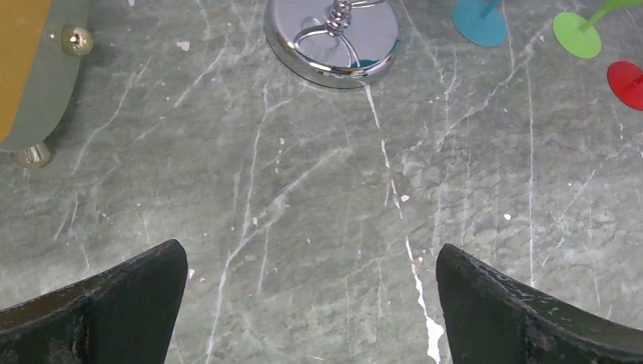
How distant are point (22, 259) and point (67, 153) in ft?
0.297

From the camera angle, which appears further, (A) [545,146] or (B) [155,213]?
(A) [545,146]

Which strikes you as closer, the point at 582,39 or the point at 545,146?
the point at 545,146

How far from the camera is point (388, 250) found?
1.280 ft

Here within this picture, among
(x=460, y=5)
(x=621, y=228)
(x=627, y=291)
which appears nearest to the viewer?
(x=627, y=291)

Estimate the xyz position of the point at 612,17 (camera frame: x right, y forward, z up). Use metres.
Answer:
(0.410, 0.607, 0.232)

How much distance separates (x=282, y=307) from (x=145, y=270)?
0.248 metres

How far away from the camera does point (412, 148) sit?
440mm

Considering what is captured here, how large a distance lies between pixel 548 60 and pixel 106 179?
518mm

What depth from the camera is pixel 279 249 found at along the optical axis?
0.368 meters

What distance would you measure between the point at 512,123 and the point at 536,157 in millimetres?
46

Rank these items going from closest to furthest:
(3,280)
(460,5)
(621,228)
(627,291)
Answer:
1. (3,280)
2. (627,291)
3. (621,228)
4. (460,5)

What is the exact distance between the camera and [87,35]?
1.095 feet

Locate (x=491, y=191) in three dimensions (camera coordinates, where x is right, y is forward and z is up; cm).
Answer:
(17.5, 44.2, -1.0)

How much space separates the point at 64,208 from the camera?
340 millimetres

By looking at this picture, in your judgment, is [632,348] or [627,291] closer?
[632,348]

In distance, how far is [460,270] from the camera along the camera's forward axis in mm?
121

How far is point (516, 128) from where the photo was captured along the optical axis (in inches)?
19.04

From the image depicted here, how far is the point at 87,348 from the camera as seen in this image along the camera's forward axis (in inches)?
3.43

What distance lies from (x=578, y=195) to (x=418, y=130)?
19.5 centimetres

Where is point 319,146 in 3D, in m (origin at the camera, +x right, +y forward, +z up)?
(-0.001, 0.416, 0.034)

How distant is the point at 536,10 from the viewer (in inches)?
22.51

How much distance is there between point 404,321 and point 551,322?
0.307 metres
